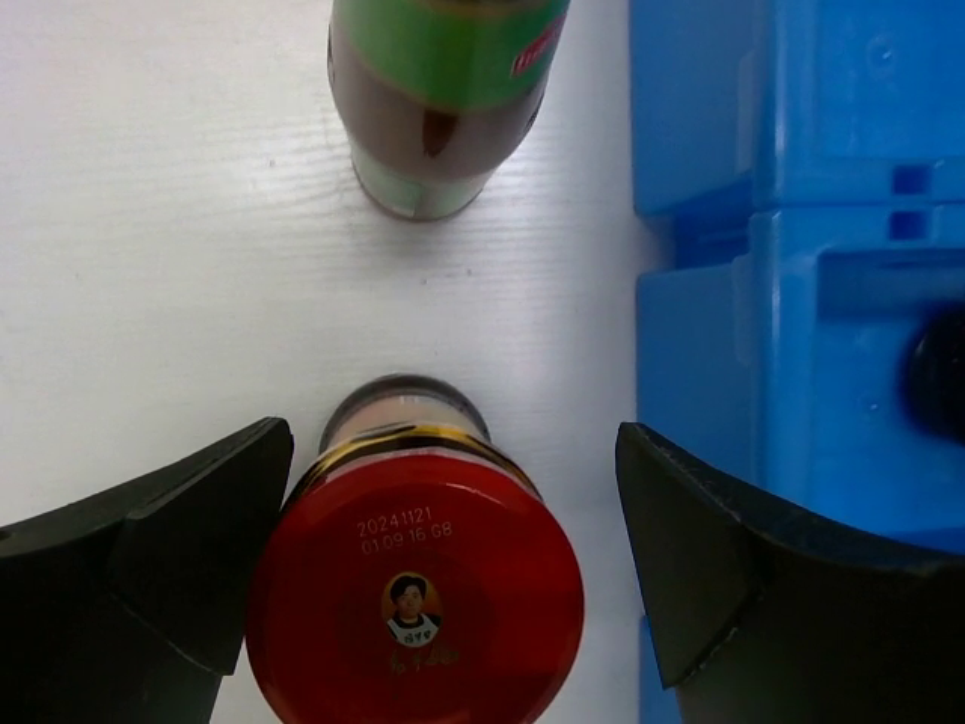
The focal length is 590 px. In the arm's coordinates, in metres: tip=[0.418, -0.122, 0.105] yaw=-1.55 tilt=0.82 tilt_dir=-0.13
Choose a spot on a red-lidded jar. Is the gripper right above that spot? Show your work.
Red-lidded jar: pixel (416, 595)
Where the gripper would land: (449, 434)
Offset right in the image ~ -0.010 m
Offset up in the image ~ -0.023 m
Image right, in the arm's axes = (cos(yaw), sin(yaw)) = (cos(-1.55), sin(-1.55)) = (0.021, -1.000)
Image up, in the arm's axes = (-sin(yaw), cos(yaw)) = (1.000, 0.021)
Move = offset right * image right + offset up * image up = -0.010 * (0.021, -1.000) + (-0.023) * (1.000, 0.021) = (-0.023, 0.010) m
New position = tip + move = (0.418, -0.122) + (-0.023, 0.010) = (0.395, -0.112) m
Length of the move = sqrt((-0.023)**2 + 0.010**2) = 0.025 m
Lined up (within 0.02 m)? 0.025 >= 0.02, so no
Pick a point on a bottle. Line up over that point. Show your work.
Bottle: pixel (438, 82)
Where the gripper would land: (449, 434)
Offset right in the image ~ -0.007 m
Offset up in the image ~ 0.071 m
Image right, in the arm's axes = (cos(yaw), sin(yaw)) = (cos(-1.55), sin(-1.55)) = (0.021, -1.000)
Image up, in the arm's axes = (-sin(yaw), cos(yaw)) = (1.000, 0.021)
Move = offset right * image right + offset up * image up = -0.007 * (0.021, -1.000) + 0.071 * (1.000, 0.021) = (0.071, 0.008) m
New position = tip + move = (0.418, -0.122) + (0.071, 0.008) = (0.489, -0.114) m
Length of the move = sqrt(0.071**2 + 0.008**2) = 0.071 m
Lined up already (within 0.02 m)? 0.071 >= 0.02, so no
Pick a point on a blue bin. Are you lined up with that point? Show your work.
Blue bin: pixel (775, 346)
Where the gripper would land: (449, 434)
Offset right in the image ~ 0.079 m
Offset up in the image ~ 0.023 m
Image right, in the arm's axes = (cos(yaw), sin(yaw)) = (cos(-1.55), sin(-1.55)) = (0.021, -1.000)
Image up, in the arm's axes = (-sin(yaw), cos(yaw)) = (1.000, 0.021)
Move = offset right * image right + offset up * image up = 0.079 * (0.021, -1.000) + 0.023 * (1.000, 0.021) = (0.025, -0.079) m
New position = tip + move = (0.418, -0.122) + (0.025, -0.079) = (0.443, -0.201) m
Length of the move = sqrt(0.025**2 + (-0.079)**2) = 0.083 m
Lined up (within 0.02 m)? 0.083 >= 0.02, so no
